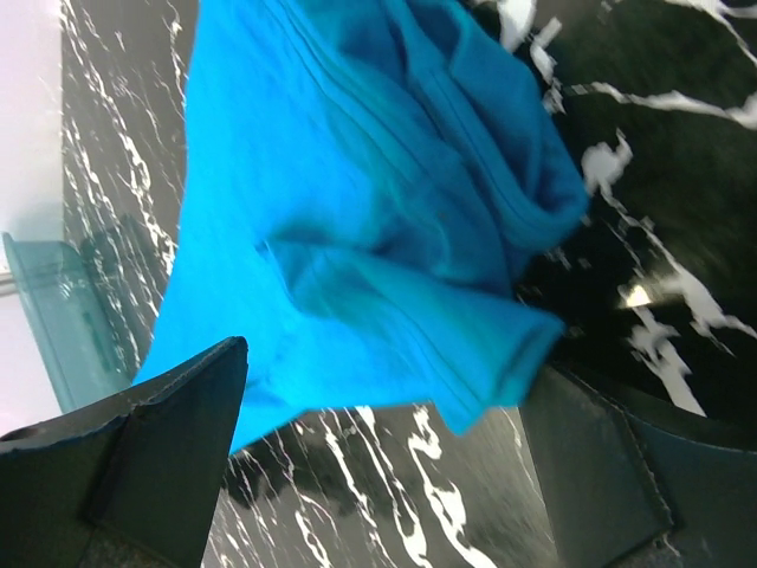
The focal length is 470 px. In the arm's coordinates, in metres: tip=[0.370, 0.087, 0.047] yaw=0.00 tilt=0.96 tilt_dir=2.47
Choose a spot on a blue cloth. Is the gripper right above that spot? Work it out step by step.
Blue cloth: at (382, 174)
Spot straight below the gripper: (449, 320)
Error right in the picture ≈ 0.016 m, ignoring height (the point only appears left of the landing spot because of the viewpoint)
Error up in the picture ≈ 0.057 m
Picture right, in the arm's axes = (cos(yaw), sin(yaw)) = (cos(0.00), sin(0.00)) = (1.000, 0.000)
Picture up, in the arm's axes = (-sin(yaw), cos(yaw)) = (0.000, 1.000)
Move = error right * picture right + error up * picture up = 0.016 * (1.000, 0.000) + 0.057 * (0.000, 1.000) = (0.016, 0.057) m
New position = tip + move = (0.370, 0.087) + (0.016, 0.057) = (0.386, 0.144) m
Length of the move = sqrt(0.016^2 + 0.057^2) = 0.059 m
Lined up (within 0.02 m)? 0.059 >= 0.02, so no
